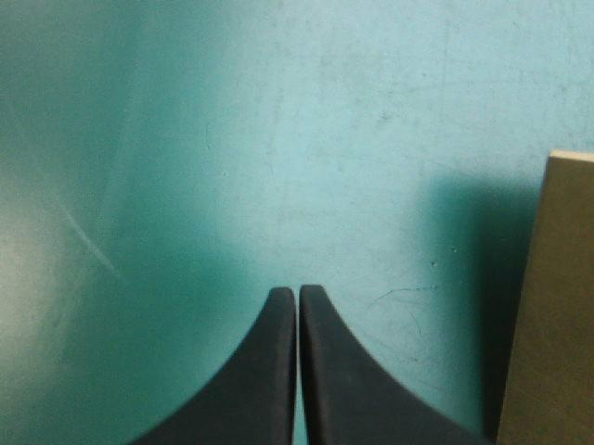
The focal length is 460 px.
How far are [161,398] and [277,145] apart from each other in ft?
0.435

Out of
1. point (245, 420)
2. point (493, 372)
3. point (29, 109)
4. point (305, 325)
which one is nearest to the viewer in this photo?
point (245, 420)

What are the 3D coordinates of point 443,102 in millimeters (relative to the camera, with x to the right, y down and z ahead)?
(84, -54, 257)

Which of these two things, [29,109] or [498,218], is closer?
[29,109]

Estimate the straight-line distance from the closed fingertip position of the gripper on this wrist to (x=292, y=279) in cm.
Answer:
11.1

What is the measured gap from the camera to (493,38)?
267 millimetres

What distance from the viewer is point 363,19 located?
249mm

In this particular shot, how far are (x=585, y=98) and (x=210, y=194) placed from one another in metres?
0.230

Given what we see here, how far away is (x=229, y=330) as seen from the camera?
0.729 feet

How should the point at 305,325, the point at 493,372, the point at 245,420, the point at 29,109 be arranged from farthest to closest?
the point at 493,372
the point at 29,109
the point at 305,325
the point at 245,420

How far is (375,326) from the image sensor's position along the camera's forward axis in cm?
24.0

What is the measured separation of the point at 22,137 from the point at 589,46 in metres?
0.316

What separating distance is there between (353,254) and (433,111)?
9.2cm

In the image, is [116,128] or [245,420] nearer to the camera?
[245,420]

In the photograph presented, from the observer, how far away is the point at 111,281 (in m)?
0.212

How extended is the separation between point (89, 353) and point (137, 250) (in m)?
0.050

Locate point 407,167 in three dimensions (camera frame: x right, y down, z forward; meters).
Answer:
(0.062, -0.018, 0.250)

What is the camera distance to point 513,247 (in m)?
0.261

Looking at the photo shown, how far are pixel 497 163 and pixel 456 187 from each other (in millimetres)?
30

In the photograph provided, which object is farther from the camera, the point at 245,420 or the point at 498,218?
the point at 498,218

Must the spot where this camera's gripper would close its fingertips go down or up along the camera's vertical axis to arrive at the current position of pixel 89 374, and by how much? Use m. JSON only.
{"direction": "down", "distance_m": 0.047}

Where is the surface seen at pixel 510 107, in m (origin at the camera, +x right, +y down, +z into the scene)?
(0.125, -0.053, 0.267)

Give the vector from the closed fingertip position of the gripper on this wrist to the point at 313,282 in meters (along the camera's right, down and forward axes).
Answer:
(0.009, 0.011, 0.117)

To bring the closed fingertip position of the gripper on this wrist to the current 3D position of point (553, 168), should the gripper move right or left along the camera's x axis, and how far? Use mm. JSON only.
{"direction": "right", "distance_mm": 106}

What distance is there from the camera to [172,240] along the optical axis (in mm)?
219

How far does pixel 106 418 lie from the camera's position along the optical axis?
0.682ft

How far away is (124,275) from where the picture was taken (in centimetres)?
21.3
